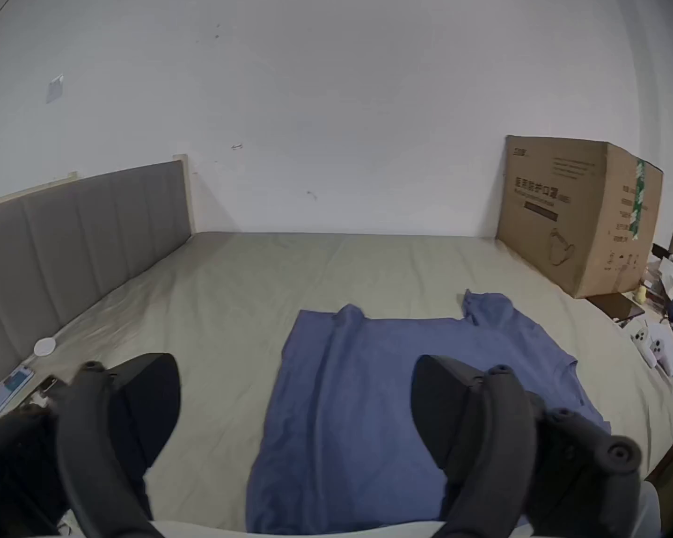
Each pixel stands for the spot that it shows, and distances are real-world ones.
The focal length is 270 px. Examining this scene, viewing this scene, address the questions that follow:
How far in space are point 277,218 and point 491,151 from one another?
3.420 feet

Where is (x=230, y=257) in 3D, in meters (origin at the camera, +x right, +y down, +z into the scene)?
(-0.374, -0.038, 0.895)

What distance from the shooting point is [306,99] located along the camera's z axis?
3.074 feet

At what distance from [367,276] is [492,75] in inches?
41.82

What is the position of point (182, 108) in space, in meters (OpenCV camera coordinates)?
(-0.689, -0.727, 0.920)

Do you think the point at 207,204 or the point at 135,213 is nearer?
the point at 135,213

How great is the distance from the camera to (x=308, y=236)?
1110 mm

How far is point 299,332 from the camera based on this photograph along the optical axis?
1.794ft

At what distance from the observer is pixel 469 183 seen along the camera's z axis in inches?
42.85

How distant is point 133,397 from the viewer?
2.27 inches

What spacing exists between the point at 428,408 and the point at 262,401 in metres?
0.367

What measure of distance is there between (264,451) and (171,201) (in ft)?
3.260

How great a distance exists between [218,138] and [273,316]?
87.4 centimetres

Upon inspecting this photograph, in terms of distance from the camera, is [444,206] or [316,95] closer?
[316,95]

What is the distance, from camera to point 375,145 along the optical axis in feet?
3.362

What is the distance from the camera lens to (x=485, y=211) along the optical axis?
1145 millimetres

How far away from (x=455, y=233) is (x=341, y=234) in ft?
1.778

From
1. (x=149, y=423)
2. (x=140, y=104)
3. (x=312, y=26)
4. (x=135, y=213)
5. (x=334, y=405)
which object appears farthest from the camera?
(x=140, y=104)

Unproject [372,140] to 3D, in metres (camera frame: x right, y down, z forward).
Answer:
(0.161, -0.526, 1.015)

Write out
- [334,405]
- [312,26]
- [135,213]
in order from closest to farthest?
[334,405], [135,213], [312,26]

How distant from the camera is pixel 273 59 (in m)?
0.850

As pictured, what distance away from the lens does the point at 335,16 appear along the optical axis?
2.500 feet

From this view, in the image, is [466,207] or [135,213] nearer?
[135,213]
